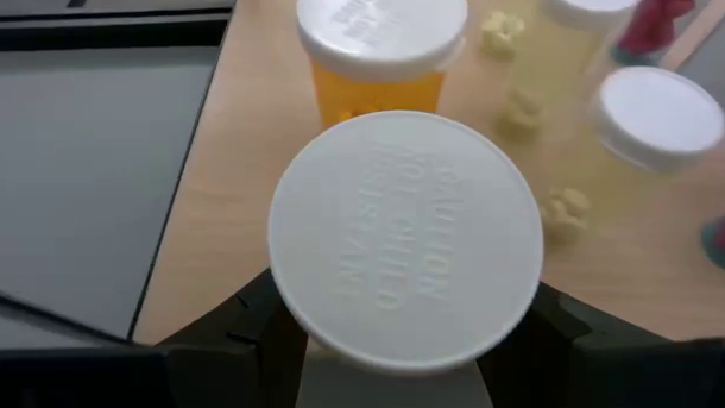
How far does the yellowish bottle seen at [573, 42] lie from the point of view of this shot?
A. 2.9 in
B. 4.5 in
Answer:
B. 4.5 in
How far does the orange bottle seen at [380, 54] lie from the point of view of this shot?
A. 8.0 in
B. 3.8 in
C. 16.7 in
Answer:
B. 3.8 in
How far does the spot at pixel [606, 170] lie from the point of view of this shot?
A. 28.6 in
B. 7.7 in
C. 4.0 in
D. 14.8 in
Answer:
C. 4.0 in
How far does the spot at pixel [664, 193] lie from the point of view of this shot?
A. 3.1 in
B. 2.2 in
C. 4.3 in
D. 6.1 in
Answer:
D. 6.1 in
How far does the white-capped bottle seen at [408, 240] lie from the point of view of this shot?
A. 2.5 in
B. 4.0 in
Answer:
A. 2.5 in
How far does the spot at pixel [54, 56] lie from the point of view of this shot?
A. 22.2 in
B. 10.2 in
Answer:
B. 10.2 in
